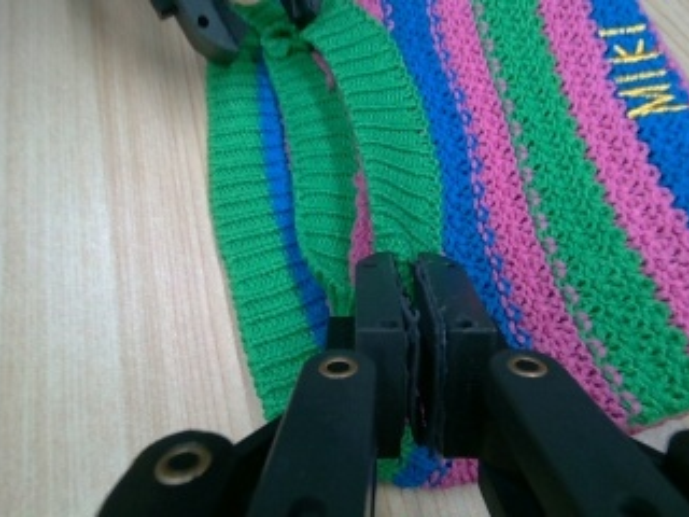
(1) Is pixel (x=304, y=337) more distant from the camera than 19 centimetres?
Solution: Nope.
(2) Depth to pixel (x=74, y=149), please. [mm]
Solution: 144 millimetres.
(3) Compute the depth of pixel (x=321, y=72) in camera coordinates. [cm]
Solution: 15.0 centimetres.
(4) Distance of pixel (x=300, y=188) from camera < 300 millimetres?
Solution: Yep.
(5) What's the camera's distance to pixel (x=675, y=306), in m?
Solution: 0.099 metres.
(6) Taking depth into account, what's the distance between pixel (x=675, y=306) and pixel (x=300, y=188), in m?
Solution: 0.097 metres.
